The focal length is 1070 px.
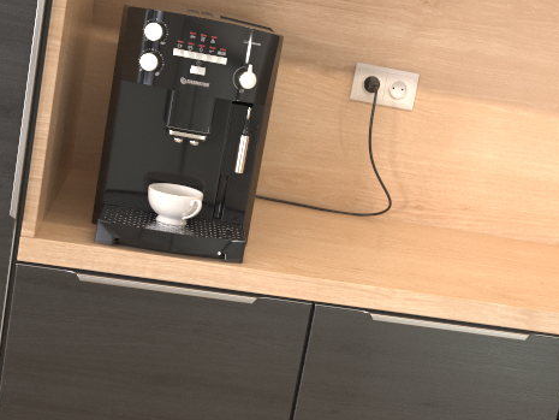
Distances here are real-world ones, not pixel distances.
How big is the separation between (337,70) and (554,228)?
65cm

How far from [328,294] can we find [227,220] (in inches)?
9.5

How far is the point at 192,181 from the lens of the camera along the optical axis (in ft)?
6.40

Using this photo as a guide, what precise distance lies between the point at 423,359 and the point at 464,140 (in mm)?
699

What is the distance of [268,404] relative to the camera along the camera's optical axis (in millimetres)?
1901

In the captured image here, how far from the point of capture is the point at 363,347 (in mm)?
1890

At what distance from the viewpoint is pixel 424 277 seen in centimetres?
199

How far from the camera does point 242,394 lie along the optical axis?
6.21 ft

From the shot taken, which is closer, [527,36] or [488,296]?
[488,296]

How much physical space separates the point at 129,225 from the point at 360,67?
2.54 ft

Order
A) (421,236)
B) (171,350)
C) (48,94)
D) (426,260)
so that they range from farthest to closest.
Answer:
(421,236) > (426,260) > (171,350) > (48,94)

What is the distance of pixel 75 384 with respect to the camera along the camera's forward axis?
1.86 metres

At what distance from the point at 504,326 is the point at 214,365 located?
0.52m

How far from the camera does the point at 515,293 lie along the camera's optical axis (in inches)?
78.6

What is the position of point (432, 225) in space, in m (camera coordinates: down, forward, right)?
(0.04, 2.47, 0.36)

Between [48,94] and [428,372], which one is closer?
[48,94]

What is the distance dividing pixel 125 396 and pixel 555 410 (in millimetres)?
786

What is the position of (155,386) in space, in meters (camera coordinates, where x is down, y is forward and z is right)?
(0.31, 1.87, -0.21)

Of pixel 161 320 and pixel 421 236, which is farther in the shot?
pixel 421 236

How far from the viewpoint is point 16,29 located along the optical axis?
1720 millimetres

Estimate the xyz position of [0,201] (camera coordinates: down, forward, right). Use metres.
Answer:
(-0.01, 1.78, -0.45)

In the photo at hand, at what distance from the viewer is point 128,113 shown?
190 cm

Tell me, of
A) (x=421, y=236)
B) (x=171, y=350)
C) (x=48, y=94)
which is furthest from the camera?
(x=421, y=236)
